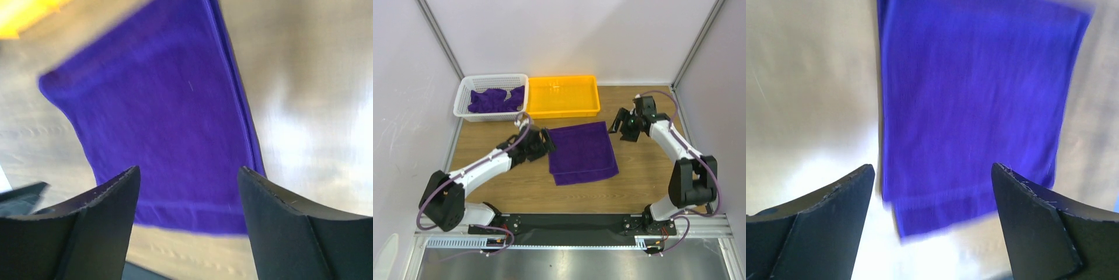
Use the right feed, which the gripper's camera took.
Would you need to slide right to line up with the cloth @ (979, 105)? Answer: yes
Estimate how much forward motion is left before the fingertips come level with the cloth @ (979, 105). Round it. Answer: Roughly 5 in.
